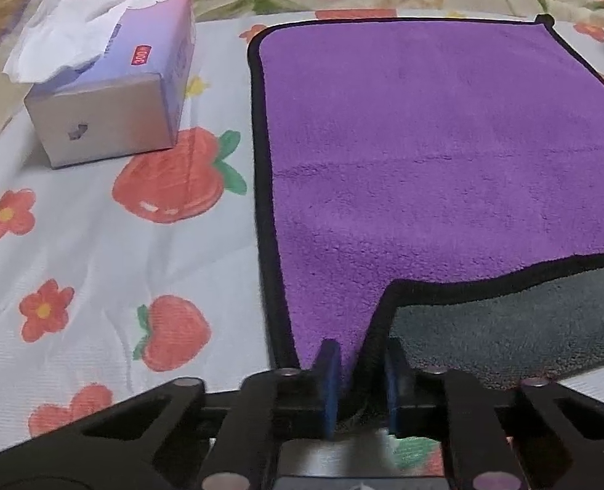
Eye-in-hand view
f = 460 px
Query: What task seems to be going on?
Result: Folding
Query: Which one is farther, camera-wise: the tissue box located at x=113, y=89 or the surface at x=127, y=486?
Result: the tissue box located at x=113, y=89
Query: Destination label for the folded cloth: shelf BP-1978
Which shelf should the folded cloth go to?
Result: The folded cloth should go to shelf BP-1978.
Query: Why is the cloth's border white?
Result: It's not white; it's black.
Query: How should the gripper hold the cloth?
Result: Pinch it gently by the edge.
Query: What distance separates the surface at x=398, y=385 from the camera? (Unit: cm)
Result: 10.4 centimetres
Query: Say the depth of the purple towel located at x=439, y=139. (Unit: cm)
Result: 26.4 centimetres
